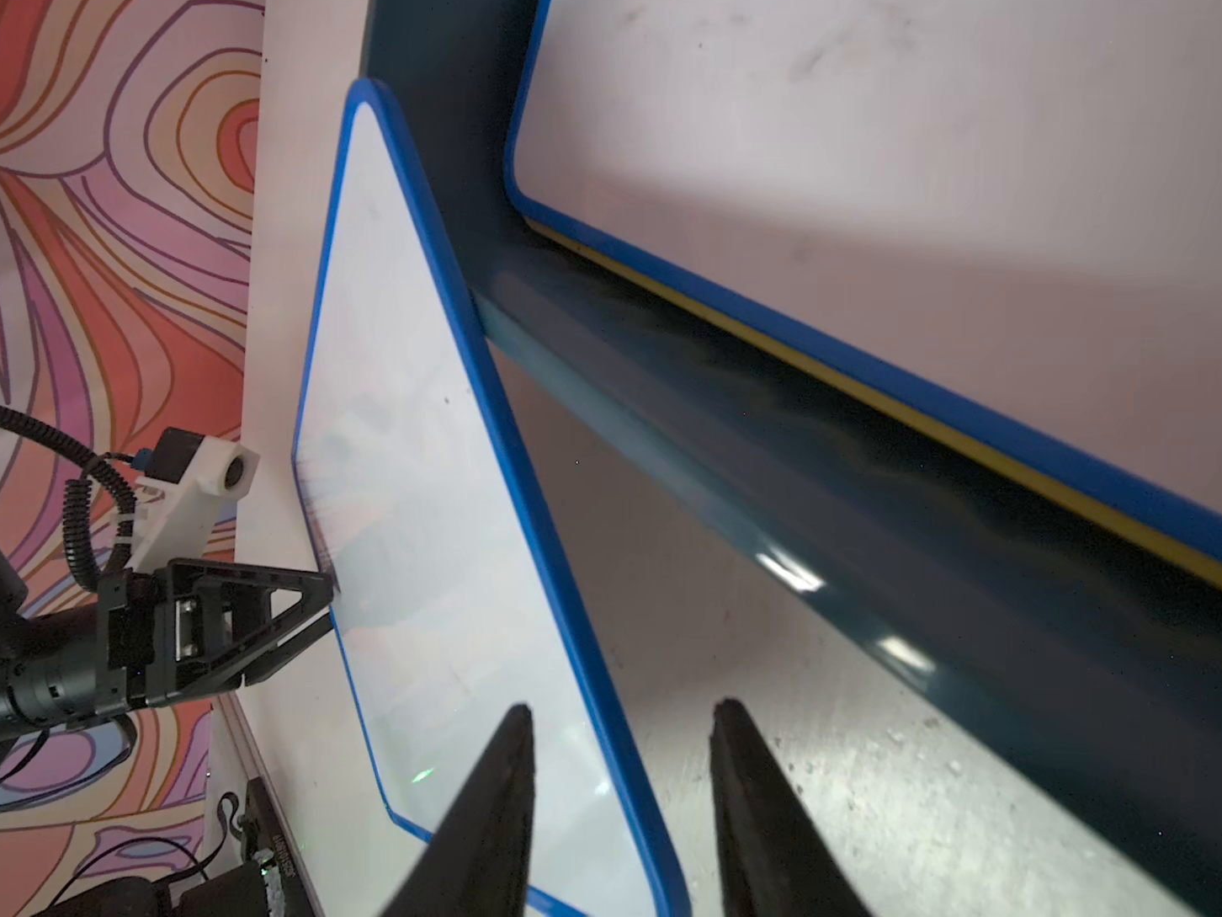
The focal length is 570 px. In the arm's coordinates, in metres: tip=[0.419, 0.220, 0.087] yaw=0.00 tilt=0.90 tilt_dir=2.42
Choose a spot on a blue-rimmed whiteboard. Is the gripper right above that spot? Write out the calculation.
Blue-rimmed whiteboard: pixel (462, 624)
Going straight down, the gripper lands at: (833, 636)
Error right in the picture ~ -0.084 m
Error up in the picture ~ -0.002 m
Picture right, in the arm's axes = (cos(yaw), sin(yaw)) = (cos(0.00), sin(0.00)) = (1.000, 0.000)
Picture up, in the arm's axes = (-sin(yaw), cos(yaw)) = (0.000, 1.000)
Move = error right * picture right + error up * picture up = -0.084 * (1.000, 0.000) + (-0.002) * (0.000, 1.000) = (-0.084, -0.002) m
New position = tip + move = (0.419, 0.220) + (-0.084, -0.002) = (0.335, 0.218) m
Length of the move = sqrt((-0.084)**2 + (-0.002)**2) = 0.084 m
Lined up (within 0.02 m)? 0.084 >= 0.02, so no
